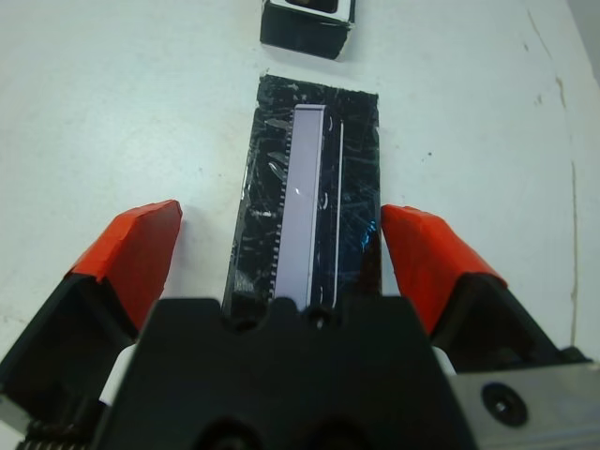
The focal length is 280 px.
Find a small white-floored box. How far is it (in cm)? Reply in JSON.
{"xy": [313, 27], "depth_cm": 14.8}
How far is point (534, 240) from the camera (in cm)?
14.4
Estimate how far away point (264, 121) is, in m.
0.114
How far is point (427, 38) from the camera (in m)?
0.181
